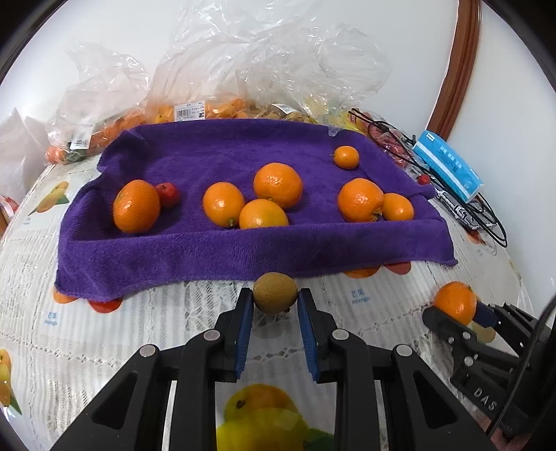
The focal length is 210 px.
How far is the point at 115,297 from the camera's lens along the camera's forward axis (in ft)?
0.354

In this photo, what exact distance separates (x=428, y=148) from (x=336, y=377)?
43.4 cm

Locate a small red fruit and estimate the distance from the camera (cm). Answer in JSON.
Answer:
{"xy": [168, 194], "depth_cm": 15.8}

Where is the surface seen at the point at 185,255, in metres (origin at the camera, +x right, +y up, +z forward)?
(-0.052, -0.008, 0.116)

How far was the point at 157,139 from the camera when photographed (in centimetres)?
22.3

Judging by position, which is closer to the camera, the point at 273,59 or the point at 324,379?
the point at 324,379

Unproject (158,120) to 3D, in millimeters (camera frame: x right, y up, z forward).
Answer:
(-193, 202, 276)

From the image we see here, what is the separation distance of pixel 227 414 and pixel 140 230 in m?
0.135

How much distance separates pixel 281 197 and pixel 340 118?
0.180 meters

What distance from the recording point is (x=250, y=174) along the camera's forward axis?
8.52 inches

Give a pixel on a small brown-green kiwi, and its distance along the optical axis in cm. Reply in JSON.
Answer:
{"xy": [275, 293], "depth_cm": 11.0}

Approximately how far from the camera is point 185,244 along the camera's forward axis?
0.113 m

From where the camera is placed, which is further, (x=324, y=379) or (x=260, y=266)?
(x=260, y=266)

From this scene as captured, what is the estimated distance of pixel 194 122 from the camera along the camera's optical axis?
0.763 ft

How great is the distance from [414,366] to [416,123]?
0.682 metres

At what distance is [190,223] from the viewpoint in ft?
0.534

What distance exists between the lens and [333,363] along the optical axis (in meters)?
0.066

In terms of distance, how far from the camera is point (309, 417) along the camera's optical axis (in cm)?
8.8

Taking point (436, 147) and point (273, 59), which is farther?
point (436, 147)
